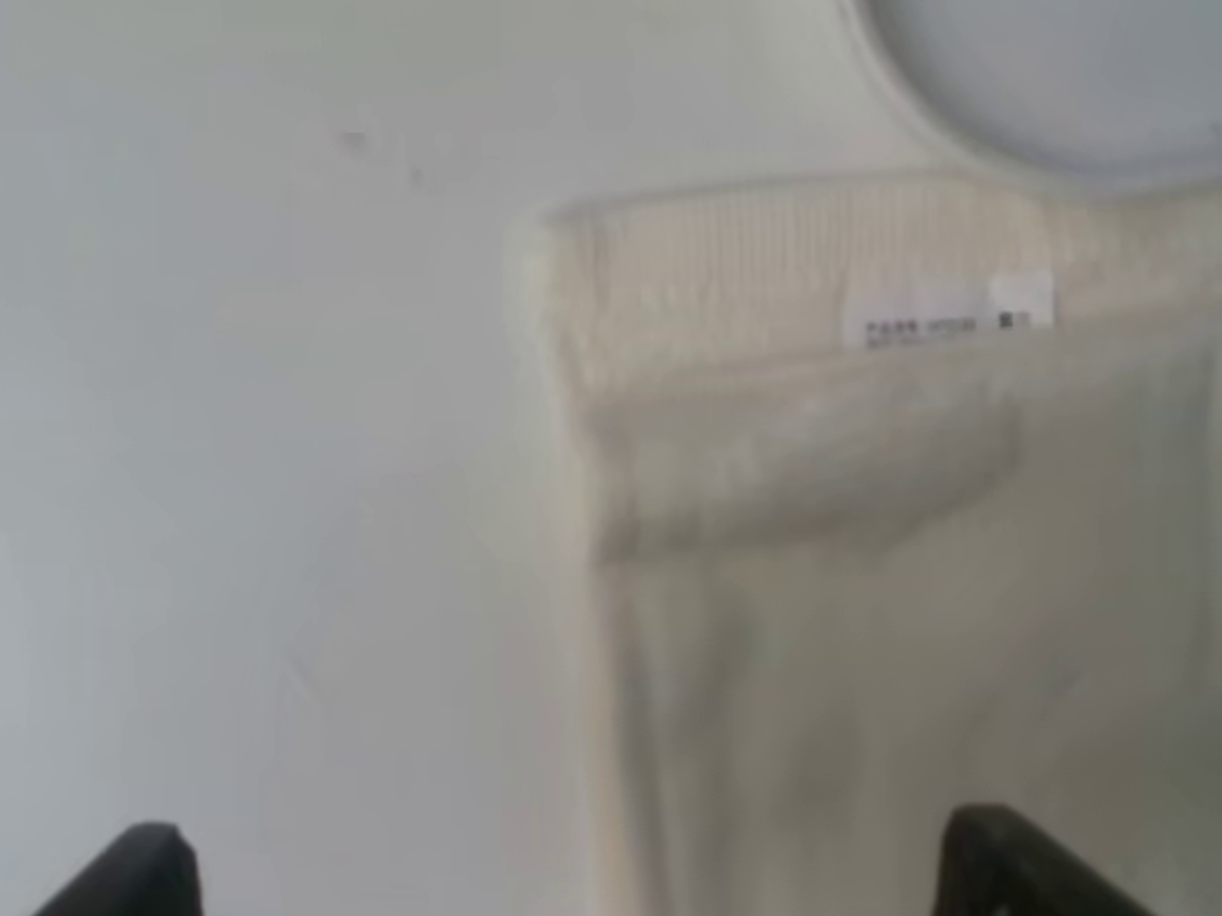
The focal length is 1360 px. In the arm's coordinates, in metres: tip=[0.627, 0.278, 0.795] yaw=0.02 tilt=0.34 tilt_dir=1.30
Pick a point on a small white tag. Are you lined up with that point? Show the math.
Small white tag: pixel (939, 302)
Where the gripper would land: (495, 736)
Gap right in the image ≈ 0.059 m
Gap up in the image ≈ 0.056 m
Image right, in the arm's axes = (cos(yaw), sin(yaw)) = (cos(0.02), sin(0.02)) = (1.000, 0.020)
Image up, in the arm's axes = (-sin(yaw), cos(yaw)) = (-0.020, 1.000)
Move = gap right · image right + gap up · image up = 0.059 · (1.000, 0.020) + 0.056 · (-0.020, 1.000) = (0.058, 0.057) m
Goal = tip + move = (0.627, 0.278) + (0.058, 0.057) = (0.685, 0.335) m
Length of the move = √(0.058² + 0.057²) = 0.081 m
Lined up (within 0.02 m)? 0.081 ≥ 0.02, so no
